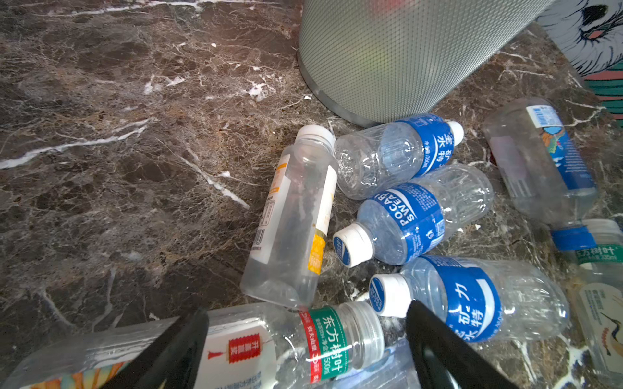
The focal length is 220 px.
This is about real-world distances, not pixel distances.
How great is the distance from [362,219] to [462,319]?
3.88 inches

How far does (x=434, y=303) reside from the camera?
167 mm

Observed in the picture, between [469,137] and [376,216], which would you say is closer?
[376,216]

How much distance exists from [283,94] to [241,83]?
0.052 m

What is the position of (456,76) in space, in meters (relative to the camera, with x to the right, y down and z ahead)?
(0.156, -0.107, 0.225)

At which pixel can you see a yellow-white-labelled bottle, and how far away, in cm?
(293, 215), 16.8 cm

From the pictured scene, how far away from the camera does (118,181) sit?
200 mm

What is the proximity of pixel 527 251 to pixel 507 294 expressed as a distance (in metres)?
0.156

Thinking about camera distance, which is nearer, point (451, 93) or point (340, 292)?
point (340, 292)

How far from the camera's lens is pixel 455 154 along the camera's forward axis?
311mm

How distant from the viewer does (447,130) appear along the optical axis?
0.228 meters

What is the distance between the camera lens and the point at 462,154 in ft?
1.030

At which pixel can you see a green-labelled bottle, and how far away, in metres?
[323,340], 0.146 metres

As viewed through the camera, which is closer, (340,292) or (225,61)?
(340,292)

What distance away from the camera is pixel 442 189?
20.2cm

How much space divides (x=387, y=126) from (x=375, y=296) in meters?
0.150

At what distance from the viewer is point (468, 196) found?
205mm

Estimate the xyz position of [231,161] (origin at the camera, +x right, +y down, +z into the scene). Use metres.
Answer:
(-0.078, -0.025, 0.231)

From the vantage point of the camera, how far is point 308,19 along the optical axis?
0.798 feet
